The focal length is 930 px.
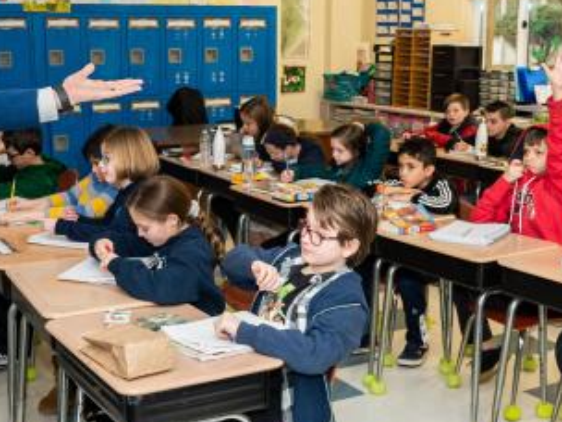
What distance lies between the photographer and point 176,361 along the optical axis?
2306 millimetres

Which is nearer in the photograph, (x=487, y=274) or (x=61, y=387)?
(x=61, y=387)

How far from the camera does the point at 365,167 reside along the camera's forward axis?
5296 mm

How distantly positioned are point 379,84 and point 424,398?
5355 mm

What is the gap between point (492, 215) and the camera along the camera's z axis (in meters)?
4.30

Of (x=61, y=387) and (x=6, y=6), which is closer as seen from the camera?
(x=61, y=387)

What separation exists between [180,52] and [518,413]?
5.30 metres

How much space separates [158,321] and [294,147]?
337 centimetres

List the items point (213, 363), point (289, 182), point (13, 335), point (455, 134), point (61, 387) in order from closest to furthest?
1. point (213, 363)
2. point (61, 387)
3. point (13, 335)
4. point (289, 182)
5. point (455, 134)

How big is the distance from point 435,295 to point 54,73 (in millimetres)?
3803

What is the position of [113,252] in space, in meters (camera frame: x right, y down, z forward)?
(-0.57, 0.14, 3.18)

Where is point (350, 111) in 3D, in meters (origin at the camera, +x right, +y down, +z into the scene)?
(0.69, -0.99, 9.32)

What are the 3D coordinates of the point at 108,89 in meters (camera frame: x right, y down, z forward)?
(-0.43, -0.30, 2.33)

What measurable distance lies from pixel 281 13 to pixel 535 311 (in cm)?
620

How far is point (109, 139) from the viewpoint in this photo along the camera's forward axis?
12.1 ft

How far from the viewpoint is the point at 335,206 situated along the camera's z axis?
2.61 metres

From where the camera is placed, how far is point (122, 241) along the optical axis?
3.25 metres

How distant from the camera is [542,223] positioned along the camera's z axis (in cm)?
408

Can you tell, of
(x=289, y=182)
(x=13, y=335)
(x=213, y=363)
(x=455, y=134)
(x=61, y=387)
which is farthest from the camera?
(x=455, y=134)

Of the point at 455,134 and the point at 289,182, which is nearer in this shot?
the point at 289,182

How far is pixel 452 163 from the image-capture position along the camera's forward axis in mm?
6306

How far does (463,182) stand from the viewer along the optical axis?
646cm

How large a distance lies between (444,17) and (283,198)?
4.47 m
